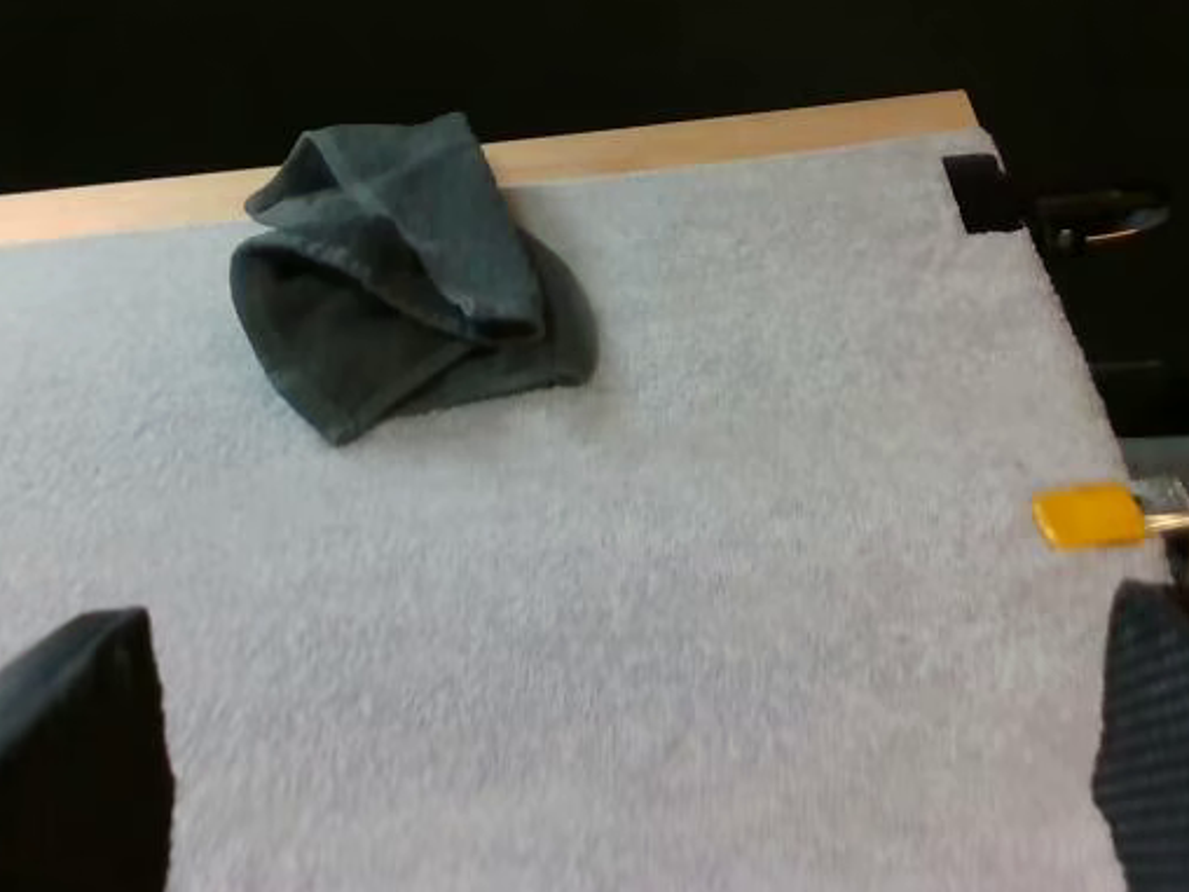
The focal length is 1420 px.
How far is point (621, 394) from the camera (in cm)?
60.4
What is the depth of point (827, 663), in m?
0.482
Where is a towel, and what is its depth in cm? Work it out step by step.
Pixel: (392, 293)
Endpoints: (236, 311), (529, 236)
Size in the image = √((529 - 236)² + (311 - 236)²) = 302 px
Actual size ≈ 13.6 cm
Depth = focal length · actual size / size in the image = 1420 · 13.6 / 302 = 63.9 cm
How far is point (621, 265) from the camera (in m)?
0.676
